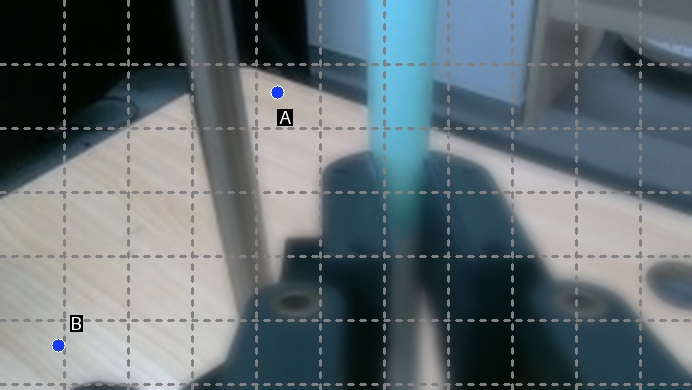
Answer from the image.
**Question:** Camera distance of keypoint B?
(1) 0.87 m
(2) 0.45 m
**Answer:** 2

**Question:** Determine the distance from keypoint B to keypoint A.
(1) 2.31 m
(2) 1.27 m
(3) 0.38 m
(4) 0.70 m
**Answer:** 3

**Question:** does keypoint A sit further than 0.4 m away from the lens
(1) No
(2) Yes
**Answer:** 2

